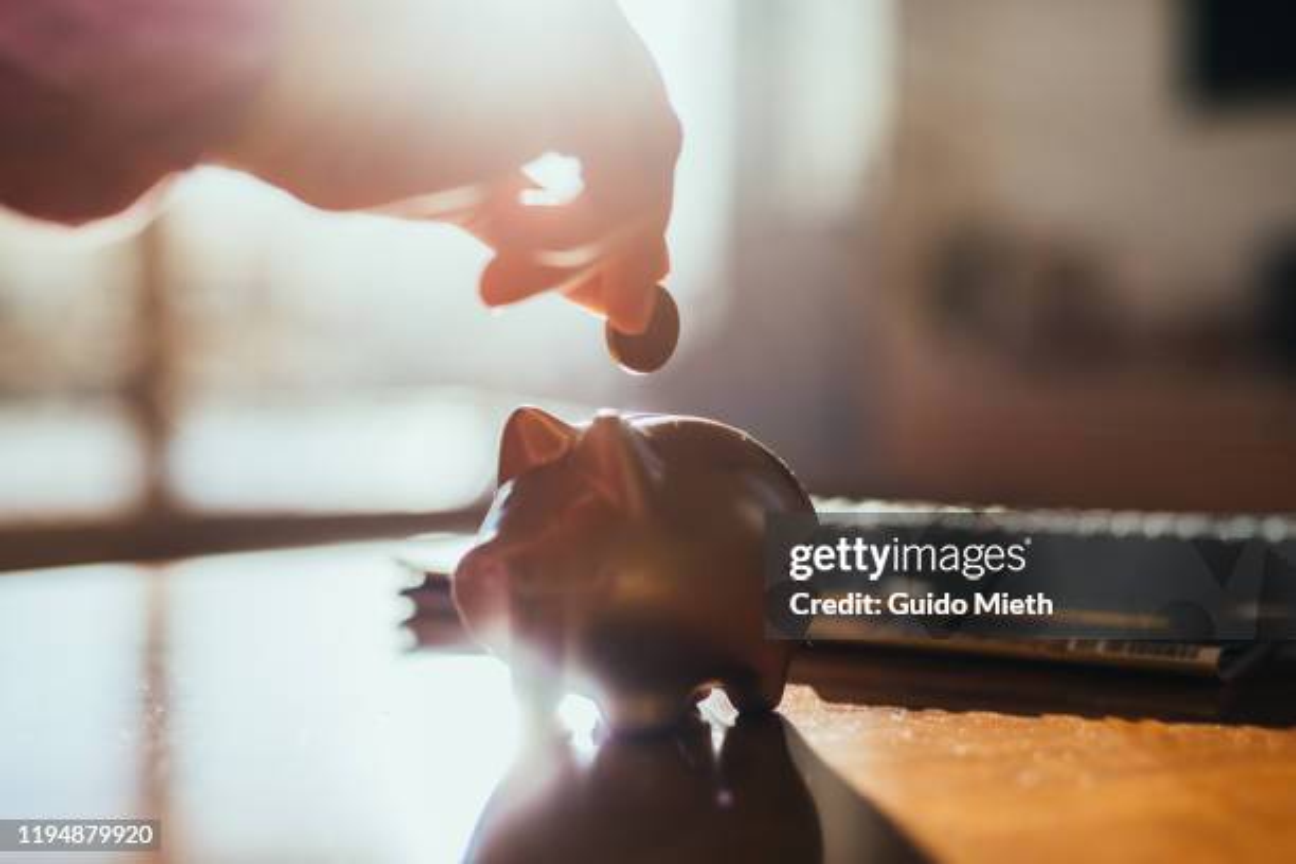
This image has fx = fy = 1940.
Looking at the piggy bank seen at (627, 564), how wide is it?
Answer:
8.1 centimetres
Estimate the falling coin seen at (649, 339)'s real width, not how big it looks in the image.
Answer:
2.3 centimetres
